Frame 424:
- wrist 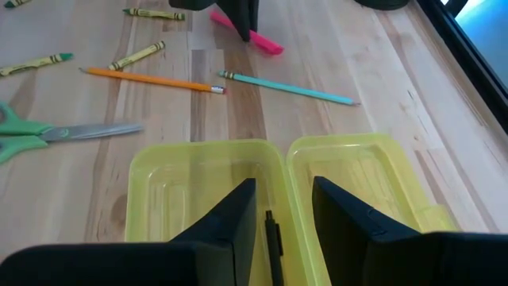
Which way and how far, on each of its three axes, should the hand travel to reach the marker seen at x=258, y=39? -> Go 1.2 cm left, 6.5 cm up and 30.3 cm forward.
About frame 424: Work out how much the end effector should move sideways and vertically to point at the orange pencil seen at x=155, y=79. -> Move the gripper 14.2 cm left and 1.6 cm up.
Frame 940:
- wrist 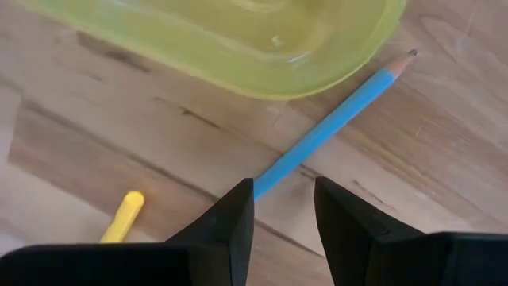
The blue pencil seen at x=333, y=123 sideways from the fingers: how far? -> Around 2.1 cm right.
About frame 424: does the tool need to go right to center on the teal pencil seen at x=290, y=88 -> Yep
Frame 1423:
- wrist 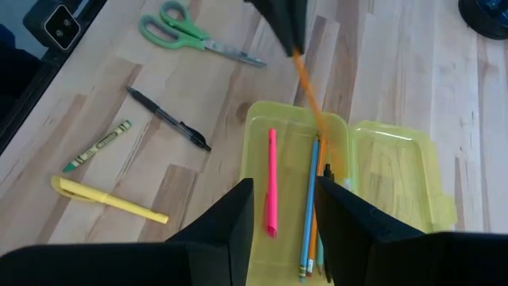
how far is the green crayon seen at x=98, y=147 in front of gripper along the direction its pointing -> About 19.1 cm along the axis.
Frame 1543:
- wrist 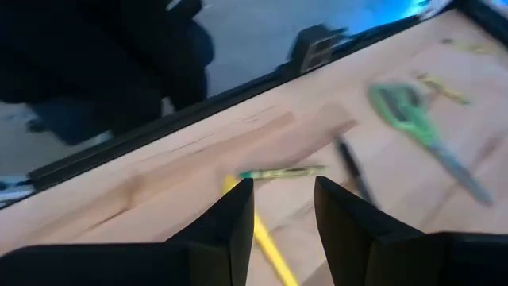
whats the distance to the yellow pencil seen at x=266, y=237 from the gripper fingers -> Distance is 12.8 cm.
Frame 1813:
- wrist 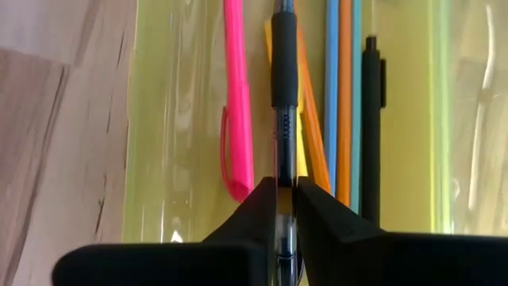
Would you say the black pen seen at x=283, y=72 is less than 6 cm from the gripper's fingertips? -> Yep
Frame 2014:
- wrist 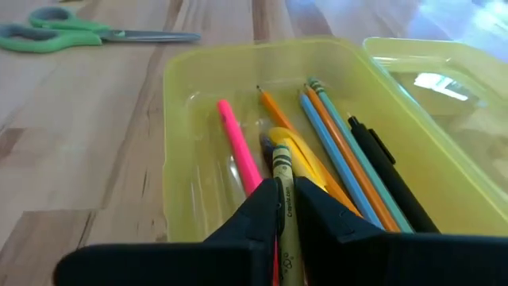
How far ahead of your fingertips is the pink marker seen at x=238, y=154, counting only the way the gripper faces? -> Approximately 4.8 cm.
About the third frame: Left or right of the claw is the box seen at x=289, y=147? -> For the box seen at x=289, y=147, it's right.
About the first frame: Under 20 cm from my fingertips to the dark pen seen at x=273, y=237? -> Yep
